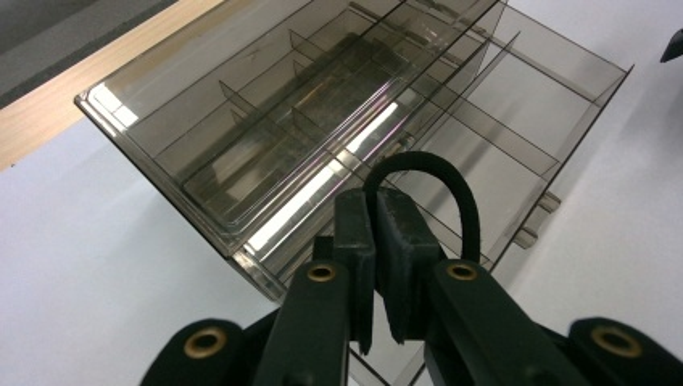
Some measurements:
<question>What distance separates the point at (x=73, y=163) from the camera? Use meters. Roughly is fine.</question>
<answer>Estimated at 0.29 m.</answer>
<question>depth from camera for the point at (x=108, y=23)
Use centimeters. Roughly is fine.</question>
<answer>136 cm from the camera.</answer>
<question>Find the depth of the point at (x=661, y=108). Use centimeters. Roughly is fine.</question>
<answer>About 30 cm.</answer>
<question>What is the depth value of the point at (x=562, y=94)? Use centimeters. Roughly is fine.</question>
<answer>The camera is 31 cm from the point at (x=562, y=94).</answer>
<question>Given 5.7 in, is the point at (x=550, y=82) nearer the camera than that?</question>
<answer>no</answer>
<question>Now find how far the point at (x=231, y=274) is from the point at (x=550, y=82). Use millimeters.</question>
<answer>Straight line: 321 mm.</answer>
